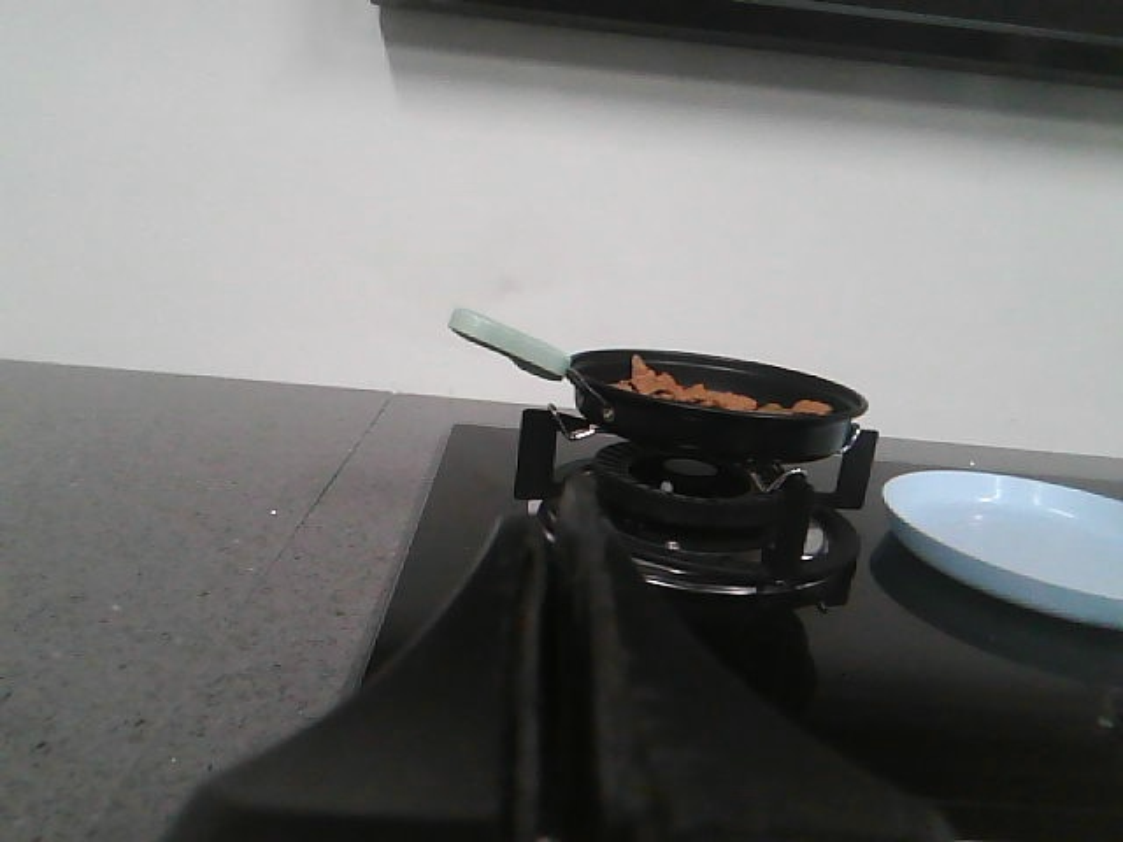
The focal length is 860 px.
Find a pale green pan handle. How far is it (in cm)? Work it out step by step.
Position in the image: (509, 342)
Opposite edges: (449, 318), (568, 371)
Apparent span = sqrt((568 - 449)**2 + (371 - 318)**2) = 130 px
Physical span ~ 6.3 cm
Distance = focal length * physical span / apparent span = 860 * 6.3 / 130 = 41.7 cm
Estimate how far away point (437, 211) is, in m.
0.717
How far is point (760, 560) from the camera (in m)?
0.419
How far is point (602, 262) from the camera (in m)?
0.731
